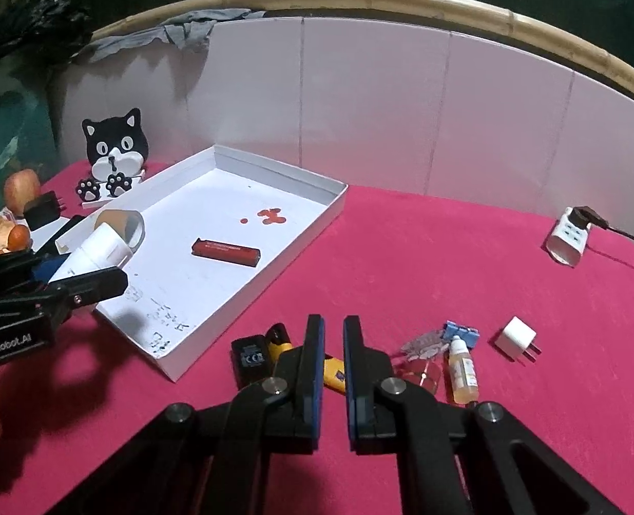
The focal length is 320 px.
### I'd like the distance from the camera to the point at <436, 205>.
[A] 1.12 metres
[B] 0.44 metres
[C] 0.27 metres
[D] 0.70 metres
[B]

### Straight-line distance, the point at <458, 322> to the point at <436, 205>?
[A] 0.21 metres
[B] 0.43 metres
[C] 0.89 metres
[A]

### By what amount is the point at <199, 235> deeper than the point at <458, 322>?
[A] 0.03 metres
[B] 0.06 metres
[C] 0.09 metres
[C]

